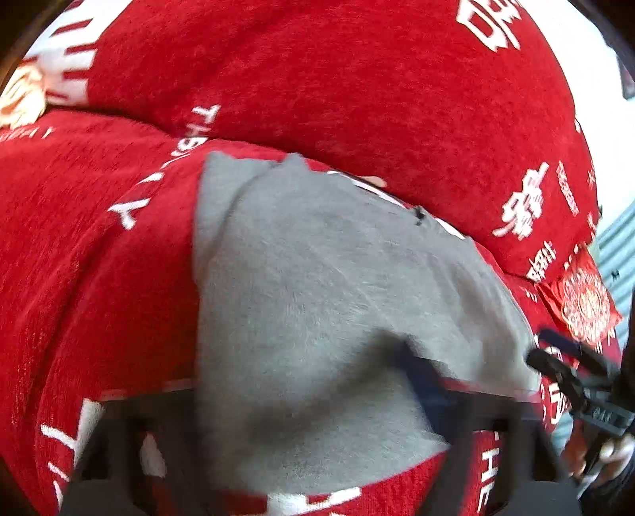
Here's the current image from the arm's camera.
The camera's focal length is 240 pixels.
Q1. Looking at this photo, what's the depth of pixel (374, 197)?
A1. 29.9 cm

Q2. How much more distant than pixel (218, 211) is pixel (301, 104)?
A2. 7.7 cm

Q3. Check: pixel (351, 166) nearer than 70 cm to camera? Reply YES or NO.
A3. YES

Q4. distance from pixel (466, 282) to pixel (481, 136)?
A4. 22.9 cm

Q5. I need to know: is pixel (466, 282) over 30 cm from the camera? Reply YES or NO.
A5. NO

